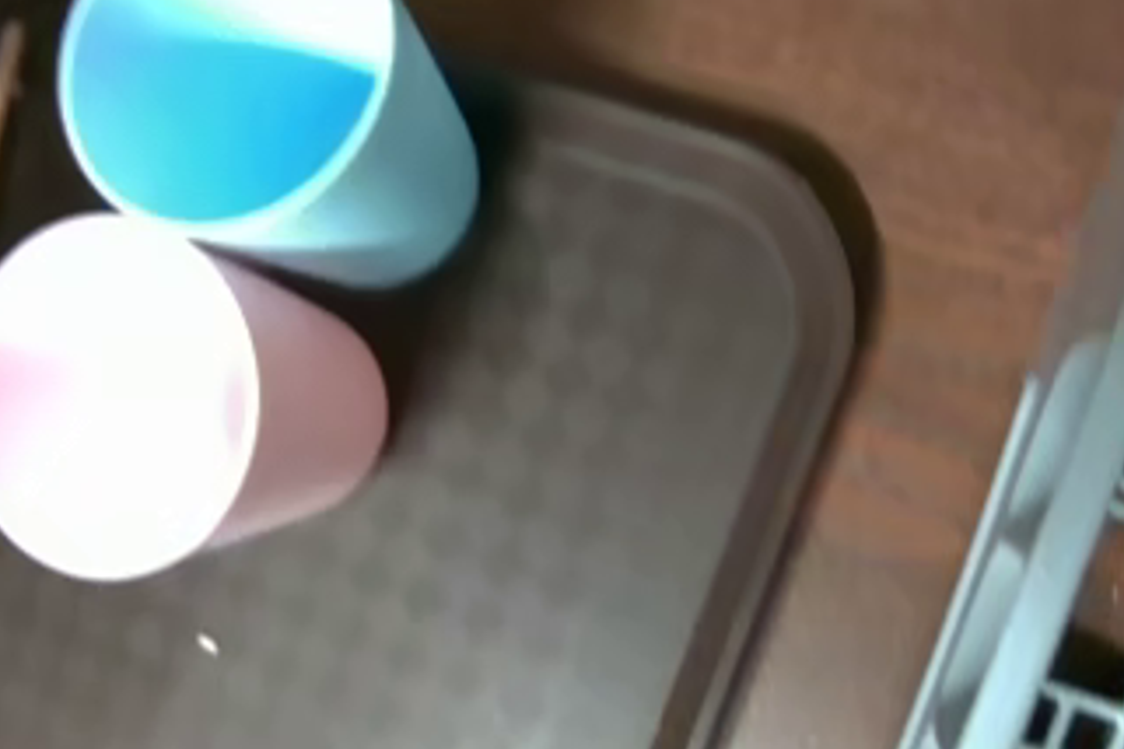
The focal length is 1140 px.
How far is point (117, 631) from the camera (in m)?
0.338
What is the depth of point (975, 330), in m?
0.285
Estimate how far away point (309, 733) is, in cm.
32.3
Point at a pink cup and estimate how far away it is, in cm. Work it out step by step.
Location: (96, 404)
Edge pixels: (77, 576), (232, 266)
Apparent size = √((232 − 77)² + (576 − 266)²) = 347 px
Real size ≈ 7.6 cm
Distance from the camera = focal length × real size / apparent size = 1140 × 7.6 / 347 = 25.0 cm
